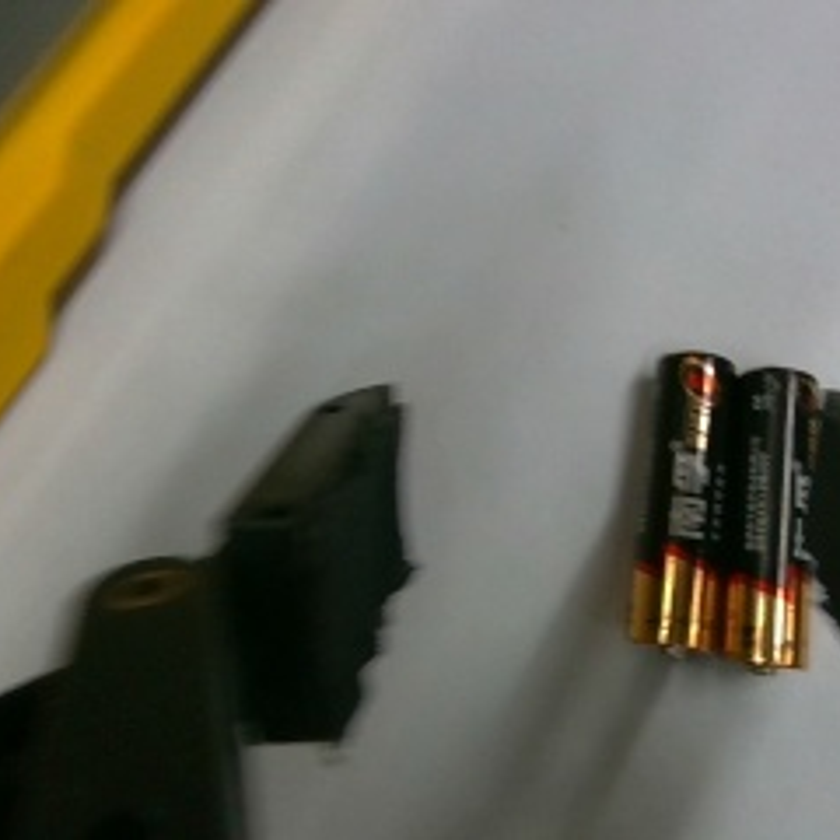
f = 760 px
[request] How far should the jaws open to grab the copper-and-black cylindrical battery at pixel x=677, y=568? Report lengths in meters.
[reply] 0.011 m
